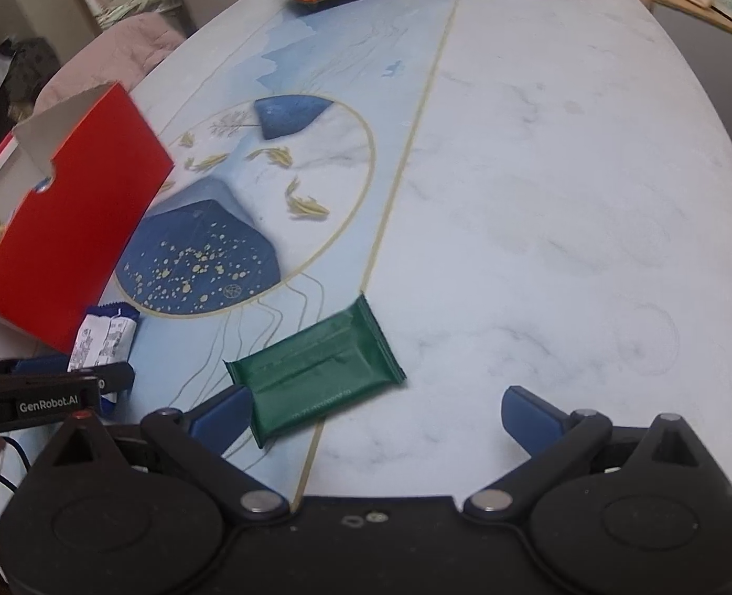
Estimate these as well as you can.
From the camera's viewpoint, is the dark green snack bar @ (x=315, y=378) closer in than the pink coat @ (x=119, y=56)? Answer: Yes.
point (x=702, y=204) further than 36 centimeters from cam Answer: No.
Is it more than 14 centimeters from the camera to point (x=493, y=378)? Answer: Yes.
Point (x=385, y=176) — depth, in cm? Answer: About 26.2 centimeters.
is point (x=467, y=238) nearer to camera compared to point (x=142, y=102) Answer: Yes.
I'd like to know which is nearer the camera: point (x=277, y=6) or point (x=354, y=408). Answer: Point (x=354, y=408).
